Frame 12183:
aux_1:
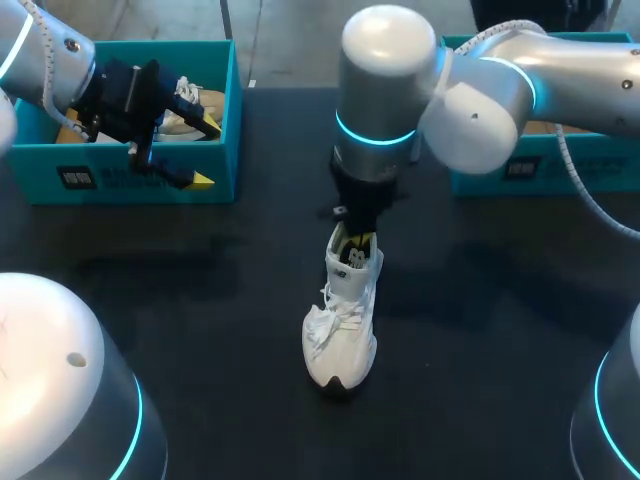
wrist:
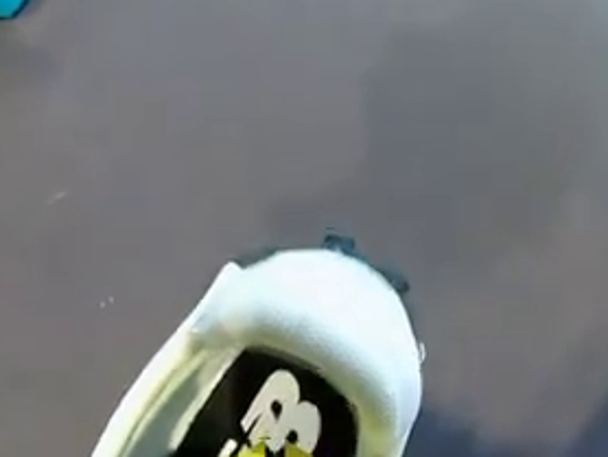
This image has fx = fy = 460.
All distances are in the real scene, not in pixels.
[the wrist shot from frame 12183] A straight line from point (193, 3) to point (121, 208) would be 12cm long.
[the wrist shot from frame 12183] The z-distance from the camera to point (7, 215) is 20cm.
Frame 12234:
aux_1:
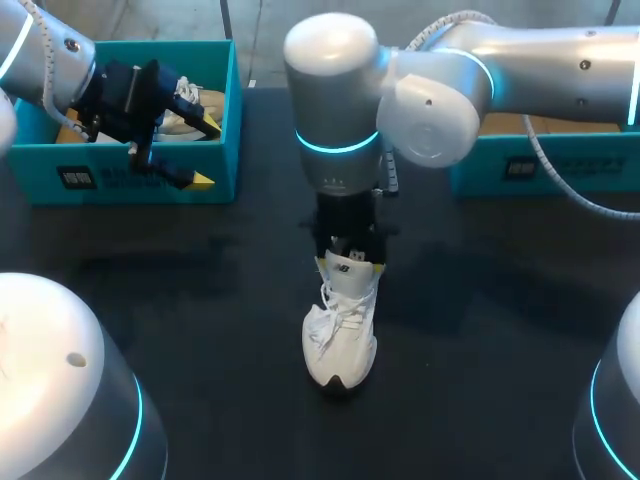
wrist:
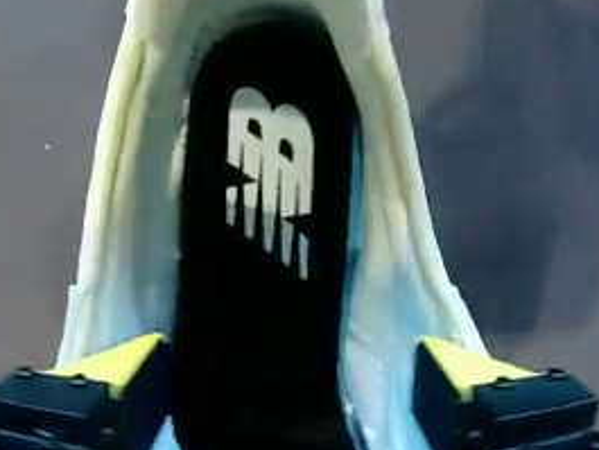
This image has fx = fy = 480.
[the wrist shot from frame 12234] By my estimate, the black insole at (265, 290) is 15cm from the camera.
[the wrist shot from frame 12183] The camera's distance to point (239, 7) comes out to 22cm.
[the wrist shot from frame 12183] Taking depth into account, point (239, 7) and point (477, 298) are 19cm apart.
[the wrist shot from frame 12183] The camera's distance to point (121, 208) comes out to 20cm.
